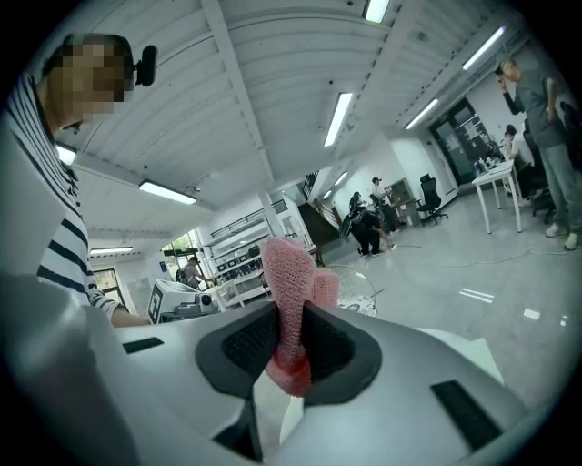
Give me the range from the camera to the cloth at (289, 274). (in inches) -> 3.9 in
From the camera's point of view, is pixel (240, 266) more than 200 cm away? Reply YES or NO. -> YES
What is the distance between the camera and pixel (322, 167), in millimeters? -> 3675 mm
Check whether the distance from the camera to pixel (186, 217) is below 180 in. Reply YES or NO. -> YES
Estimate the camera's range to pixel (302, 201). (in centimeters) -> 523.1 cm
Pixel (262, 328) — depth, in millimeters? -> 80 mm
